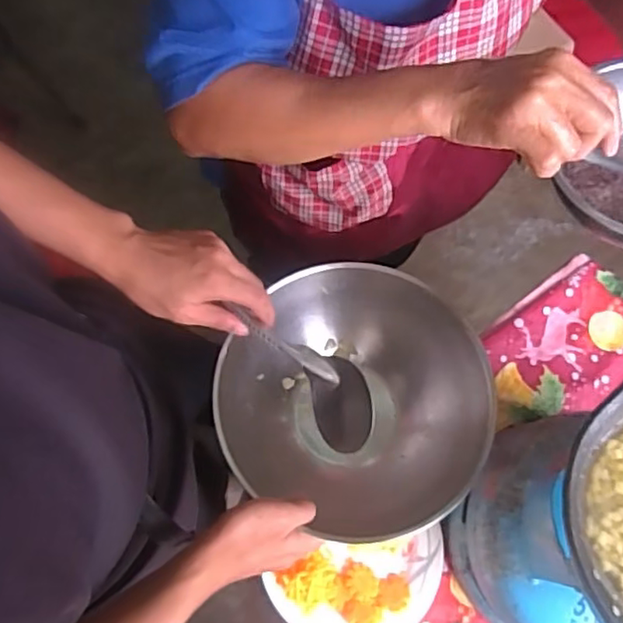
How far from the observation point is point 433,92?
42.4 centimetres

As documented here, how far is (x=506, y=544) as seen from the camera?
59.0 cm

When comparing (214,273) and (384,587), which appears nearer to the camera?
(214,273)

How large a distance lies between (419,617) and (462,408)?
0.307 metres

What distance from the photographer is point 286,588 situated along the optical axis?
684mm

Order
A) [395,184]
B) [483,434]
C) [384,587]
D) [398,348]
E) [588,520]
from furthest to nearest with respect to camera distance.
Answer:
[395,184] → [384,587] → [398,348] → [483,434] → [588,520]

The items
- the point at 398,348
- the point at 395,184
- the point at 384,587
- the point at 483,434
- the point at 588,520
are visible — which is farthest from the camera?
the point at 395,184

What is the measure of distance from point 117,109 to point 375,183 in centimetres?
127.0

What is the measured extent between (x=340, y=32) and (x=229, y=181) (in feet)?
4.442

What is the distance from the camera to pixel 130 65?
1.728 meters

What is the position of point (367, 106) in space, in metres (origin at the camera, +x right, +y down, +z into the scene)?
(0.040, -0.147, 0.441)

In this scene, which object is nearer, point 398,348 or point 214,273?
point 214,273

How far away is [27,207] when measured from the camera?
44.7 cm

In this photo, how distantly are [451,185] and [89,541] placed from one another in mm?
798

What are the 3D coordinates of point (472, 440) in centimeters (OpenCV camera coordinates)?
(13.6, 10.9, 51.9)

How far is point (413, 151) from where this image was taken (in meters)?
0.749

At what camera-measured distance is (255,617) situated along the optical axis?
1.301 metres

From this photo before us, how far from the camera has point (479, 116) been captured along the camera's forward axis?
0.413 metres

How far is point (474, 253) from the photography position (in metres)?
1.554

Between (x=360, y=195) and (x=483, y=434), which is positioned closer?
(x=483, y=434)

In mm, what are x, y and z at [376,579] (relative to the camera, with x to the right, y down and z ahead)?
(74, 306, 705)

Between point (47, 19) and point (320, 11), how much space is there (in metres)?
1.460

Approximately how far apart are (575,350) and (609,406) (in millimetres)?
455
